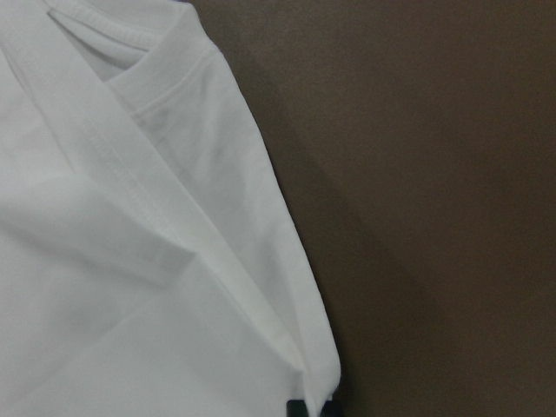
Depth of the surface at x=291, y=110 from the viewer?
Approximately 18.8 cm
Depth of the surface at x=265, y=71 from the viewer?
Approximately 19.0 cm
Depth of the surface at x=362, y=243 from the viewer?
Approximately 17.9 cm
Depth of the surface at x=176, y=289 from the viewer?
Approximately 19.2 cm
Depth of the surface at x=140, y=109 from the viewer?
Approximately 20.2 cm
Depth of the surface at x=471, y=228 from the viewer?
Approximately 17.3 cm
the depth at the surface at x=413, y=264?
Approximately 17.6 cm
